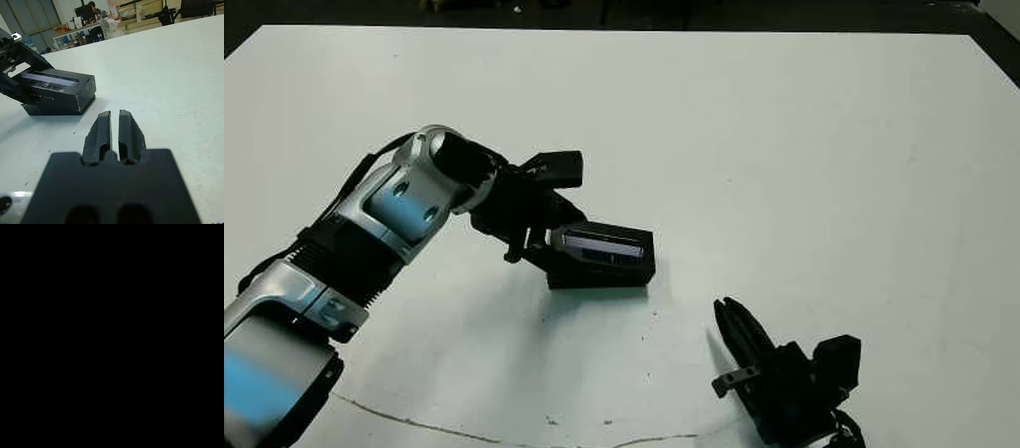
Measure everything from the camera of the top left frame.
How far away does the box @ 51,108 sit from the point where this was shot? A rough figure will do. 0.20 m
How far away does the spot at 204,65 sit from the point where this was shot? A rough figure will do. 0.21 m
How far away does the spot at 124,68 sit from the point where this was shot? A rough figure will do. 0.30 m
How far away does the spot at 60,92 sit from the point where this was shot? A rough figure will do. 0.18 m
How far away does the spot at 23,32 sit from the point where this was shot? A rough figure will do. 3.78 m
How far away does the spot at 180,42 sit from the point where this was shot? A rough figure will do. 0.34 m
